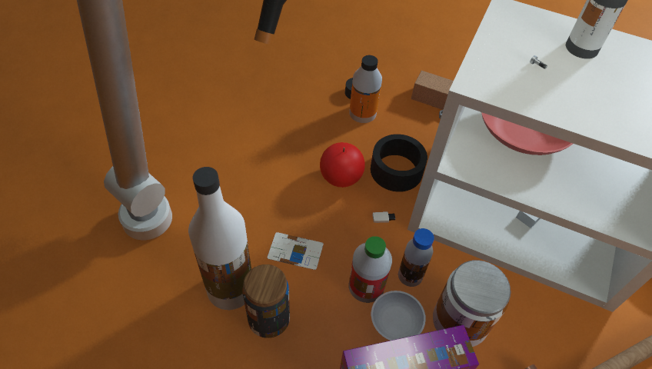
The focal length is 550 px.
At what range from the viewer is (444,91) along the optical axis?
1.125 m

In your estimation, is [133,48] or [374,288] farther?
[133,48]

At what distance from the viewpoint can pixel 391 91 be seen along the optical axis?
1.187m

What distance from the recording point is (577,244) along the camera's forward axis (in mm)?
956

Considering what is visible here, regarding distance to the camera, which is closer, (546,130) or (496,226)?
(546,130)

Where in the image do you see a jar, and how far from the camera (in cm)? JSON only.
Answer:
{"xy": [267, 300], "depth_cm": 75.2}

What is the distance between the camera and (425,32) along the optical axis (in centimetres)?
130.8

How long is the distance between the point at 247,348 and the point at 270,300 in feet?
0.444

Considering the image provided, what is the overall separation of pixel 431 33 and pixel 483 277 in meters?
0.718

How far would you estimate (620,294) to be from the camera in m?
0.860

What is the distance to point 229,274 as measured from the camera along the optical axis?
0.783 meters

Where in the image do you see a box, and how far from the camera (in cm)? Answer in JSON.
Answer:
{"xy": [431, 89], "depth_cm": 113.0}

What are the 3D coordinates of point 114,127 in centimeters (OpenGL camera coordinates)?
(-29.2, 7.8, -76.3)

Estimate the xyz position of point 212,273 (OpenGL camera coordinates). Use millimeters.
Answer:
(-160, -125, -778)

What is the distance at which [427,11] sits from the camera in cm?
135.6

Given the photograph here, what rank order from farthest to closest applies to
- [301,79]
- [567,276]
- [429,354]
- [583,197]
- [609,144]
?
[301,79] > [567,276] > [583,197] > [429,354] > [609,144]

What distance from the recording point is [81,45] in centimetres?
123.3

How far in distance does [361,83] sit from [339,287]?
1.278 feet

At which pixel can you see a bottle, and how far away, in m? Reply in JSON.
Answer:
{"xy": [365, 91], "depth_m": 1.056}

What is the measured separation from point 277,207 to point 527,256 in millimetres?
442
